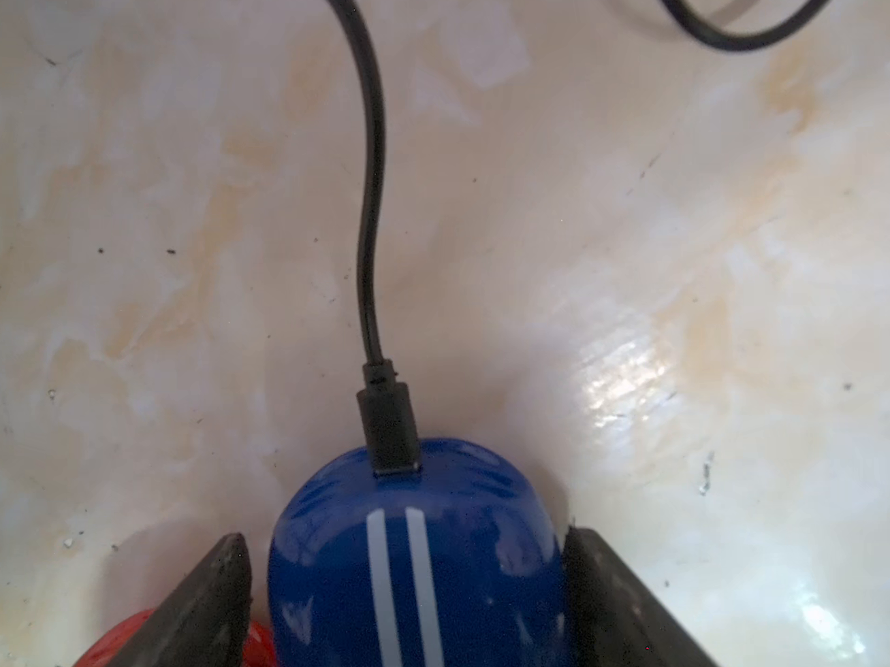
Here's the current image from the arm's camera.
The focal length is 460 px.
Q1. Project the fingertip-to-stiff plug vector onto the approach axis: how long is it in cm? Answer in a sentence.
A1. The approach depth from the fingertips to the stiff plug is about 0.6cm.

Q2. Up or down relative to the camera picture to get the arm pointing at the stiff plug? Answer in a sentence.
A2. In the wrist camera frame, the gripper points at the stiff plug by going up.

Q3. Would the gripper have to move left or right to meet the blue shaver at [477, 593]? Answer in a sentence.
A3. To bring the tool in line with the blue shaver, nudge it right.

